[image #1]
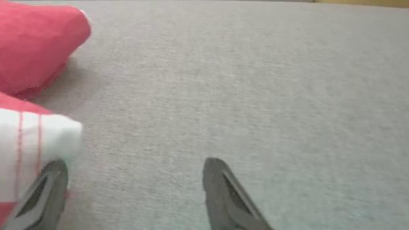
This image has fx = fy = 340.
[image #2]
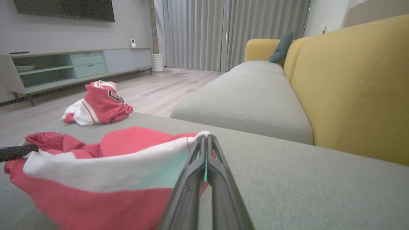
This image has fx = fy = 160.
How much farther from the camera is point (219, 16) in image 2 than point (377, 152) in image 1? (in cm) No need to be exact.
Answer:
308 centimeters.
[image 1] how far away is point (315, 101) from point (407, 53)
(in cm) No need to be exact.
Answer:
11 centimeters.
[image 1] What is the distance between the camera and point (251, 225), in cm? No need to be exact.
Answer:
8 centimeters.
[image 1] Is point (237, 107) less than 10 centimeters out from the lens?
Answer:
No.
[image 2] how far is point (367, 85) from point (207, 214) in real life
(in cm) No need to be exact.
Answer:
48 centimeters.
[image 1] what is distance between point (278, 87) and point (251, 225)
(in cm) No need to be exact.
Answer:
15 centimeters.
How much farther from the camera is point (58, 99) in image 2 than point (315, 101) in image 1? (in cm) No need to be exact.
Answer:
154 centimeters.
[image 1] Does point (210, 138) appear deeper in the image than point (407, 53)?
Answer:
No.
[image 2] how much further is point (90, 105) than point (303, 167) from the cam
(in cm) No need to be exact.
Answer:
14 centimeters.
